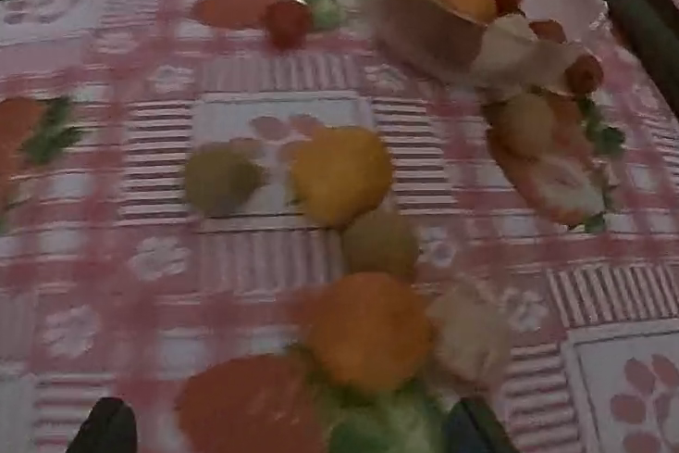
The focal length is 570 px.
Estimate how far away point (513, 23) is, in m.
0.218
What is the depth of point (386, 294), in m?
0.161
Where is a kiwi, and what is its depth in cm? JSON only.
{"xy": [379, 241], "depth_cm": 17.8}
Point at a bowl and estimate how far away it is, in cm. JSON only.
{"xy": [428, 25], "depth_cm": 21.8}
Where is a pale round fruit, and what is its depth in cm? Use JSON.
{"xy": [467, 341], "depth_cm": 18.3}
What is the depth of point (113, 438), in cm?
10.4
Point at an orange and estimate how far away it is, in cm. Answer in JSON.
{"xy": [365, 341], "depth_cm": 15.3}
